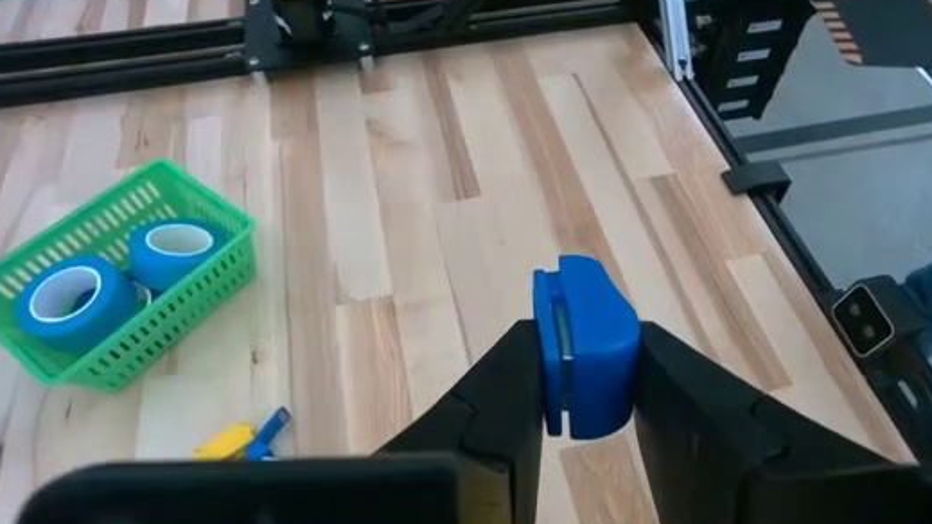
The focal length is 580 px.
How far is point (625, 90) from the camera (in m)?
0.600
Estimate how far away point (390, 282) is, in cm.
45.2
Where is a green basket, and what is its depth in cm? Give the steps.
Pixel: (155, 194)
Edges: (71, 214), (170, 346)
Size in pixels = √((170 − 71)² + (346 − 214)²) = 165 px
True size ≈ 11.9 cm
Depth = focal length × true size / size in pixels = 580 × 11.9 / 165 = 41.8 cm
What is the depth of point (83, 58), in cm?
57.5
